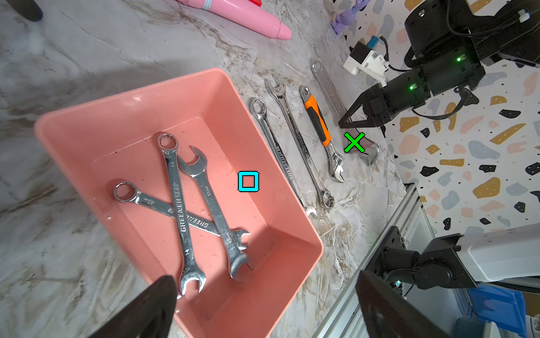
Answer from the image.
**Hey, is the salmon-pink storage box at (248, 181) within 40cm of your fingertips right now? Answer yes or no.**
Yes.

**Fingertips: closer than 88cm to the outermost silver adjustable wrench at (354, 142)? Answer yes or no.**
Yes.

